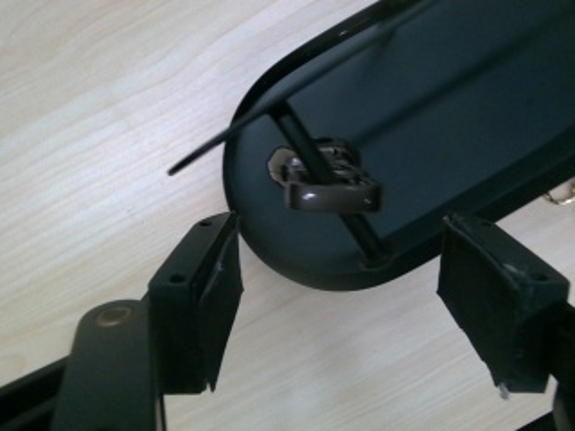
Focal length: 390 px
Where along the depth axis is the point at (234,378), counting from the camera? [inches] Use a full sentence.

The range from the camera to the point at (234,378) is 11.3 in.

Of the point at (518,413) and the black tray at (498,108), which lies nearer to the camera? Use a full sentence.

For the point at (518,413) versus the black tray at (498,108), closer to the camera is the black tray at (498,108).

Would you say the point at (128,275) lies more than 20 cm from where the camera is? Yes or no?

yes

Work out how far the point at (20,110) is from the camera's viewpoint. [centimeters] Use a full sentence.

The point at (20,110) lies at roughly 24.6 cm from the camera.

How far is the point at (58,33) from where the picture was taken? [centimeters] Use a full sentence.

The estimated depth of the point at (58,33) from the camera is 23.8 cm.

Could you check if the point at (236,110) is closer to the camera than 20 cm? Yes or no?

no

